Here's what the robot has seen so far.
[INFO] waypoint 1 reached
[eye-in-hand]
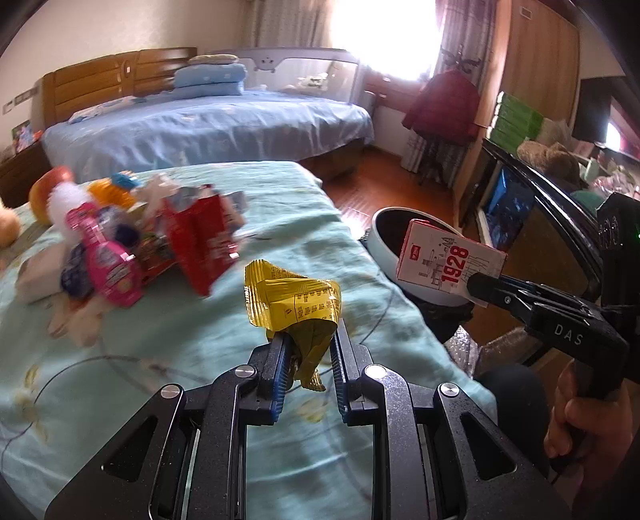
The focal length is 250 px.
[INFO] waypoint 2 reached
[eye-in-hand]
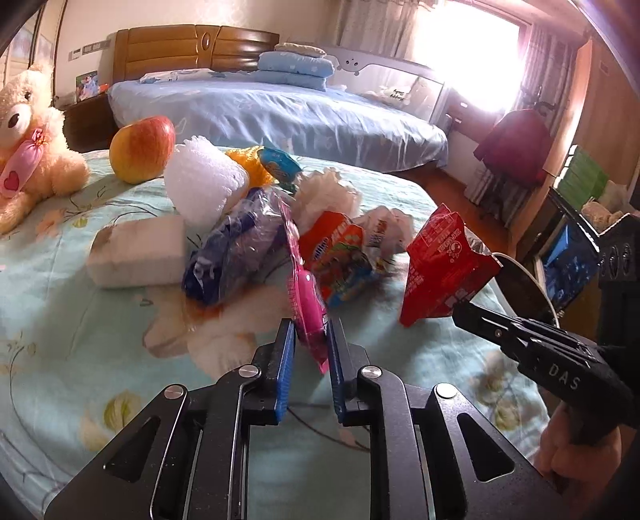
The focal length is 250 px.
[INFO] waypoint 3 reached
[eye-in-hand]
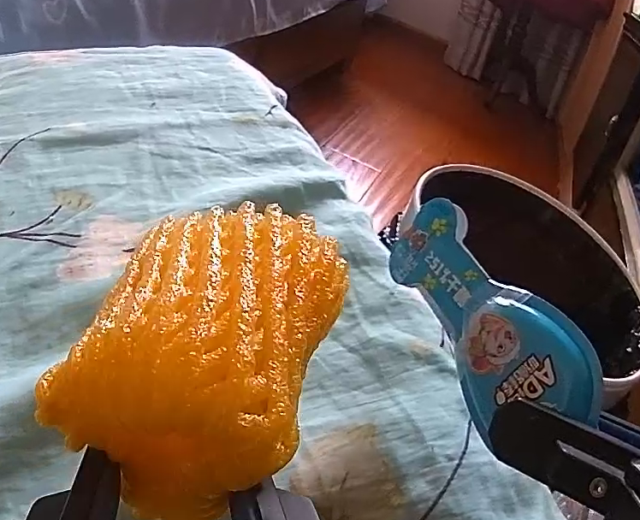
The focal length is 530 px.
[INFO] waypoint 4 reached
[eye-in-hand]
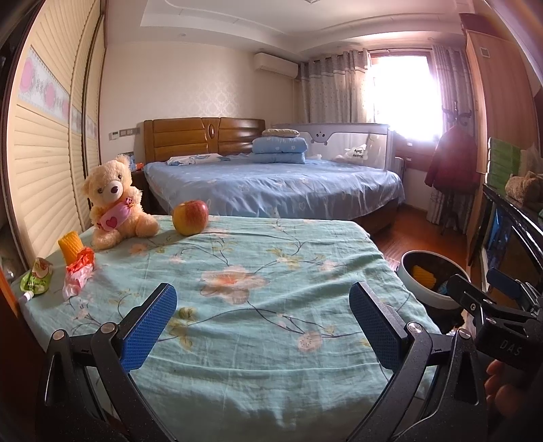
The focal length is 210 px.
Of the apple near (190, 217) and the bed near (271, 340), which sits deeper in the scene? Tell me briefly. The apple is the more distant one.
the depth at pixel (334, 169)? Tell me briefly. Around 1.665 metres.
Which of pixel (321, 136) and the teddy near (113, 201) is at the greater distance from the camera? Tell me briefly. Pixel (321, 136).
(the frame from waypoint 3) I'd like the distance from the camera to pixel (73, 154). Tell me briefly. 0.245 metres from the camera.
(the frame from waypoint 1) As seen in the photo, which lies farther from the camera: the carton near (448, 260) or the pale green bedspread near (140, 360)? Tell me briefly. That would be the carton.
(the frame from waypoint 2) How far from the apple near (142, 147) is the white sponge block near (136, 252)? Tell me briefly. About 0.158 metres.
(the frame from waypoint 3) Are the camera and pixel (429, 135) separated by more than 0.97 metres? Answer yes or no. yes
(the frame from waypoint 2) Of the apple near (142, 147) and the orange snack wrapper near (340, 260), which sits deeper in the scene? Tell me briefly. The apple is deeper.
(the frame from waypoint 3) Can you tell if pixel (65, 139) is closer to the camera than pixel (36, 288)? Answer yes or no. no
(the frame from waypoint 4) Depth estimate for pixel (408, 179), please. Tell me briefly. 2.170 metres or so.
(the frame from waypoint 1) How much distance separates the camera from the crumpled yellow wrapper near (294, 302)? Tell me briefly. Around 0.102 metres.
